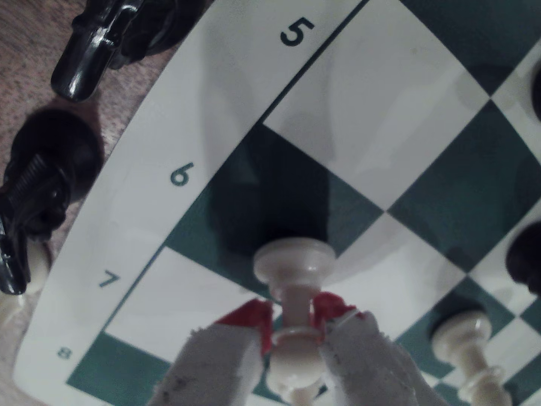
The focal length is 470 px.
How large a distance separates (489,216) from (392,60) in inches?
2.04

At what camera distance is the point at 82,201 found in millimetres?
99

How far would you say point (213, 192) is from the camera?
100mm

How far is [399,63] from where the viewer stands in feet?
0.284

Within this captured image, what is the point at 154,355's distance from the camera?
0.419 ft

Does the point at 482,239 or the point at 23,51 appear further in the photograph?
the point at 482,239

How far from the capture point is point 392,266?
116mm

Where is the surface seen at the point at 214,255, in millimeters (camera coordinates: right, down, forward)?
(-13, 12, 109)

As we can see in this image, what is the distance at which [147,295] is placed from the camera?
11.5 cm

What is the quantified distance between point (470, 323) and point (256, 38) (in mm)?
102

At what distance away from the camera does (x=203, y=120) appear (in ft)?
0.297

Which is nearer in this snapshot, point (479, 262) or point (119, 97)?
point (119, 97)

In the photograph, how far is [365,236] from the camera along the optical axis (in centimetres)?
11.0

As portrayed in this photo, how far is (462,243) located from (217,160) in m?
0.068

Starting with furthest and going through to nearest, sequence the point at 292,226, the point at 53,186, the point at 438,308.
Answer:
the point at 438,308 → the point at 292,226 → the point at 53,186

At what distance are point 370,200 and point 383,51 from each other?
1.38 inches

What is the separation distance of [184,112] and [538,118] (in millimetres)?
83

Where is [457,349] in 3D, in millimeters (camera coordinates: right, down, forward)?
(57, 44, 124)

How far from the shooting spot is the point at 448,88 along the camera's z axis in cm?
9.0

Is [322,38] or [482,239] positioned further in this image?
[482,239]

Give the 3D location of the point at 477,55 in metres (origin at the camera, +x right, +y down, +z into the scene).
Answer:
(0.044, -0.032, 0.086)

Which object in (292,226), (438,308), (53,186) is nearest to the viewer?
(53,186)

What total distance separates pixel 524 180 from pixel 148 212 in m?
0.094
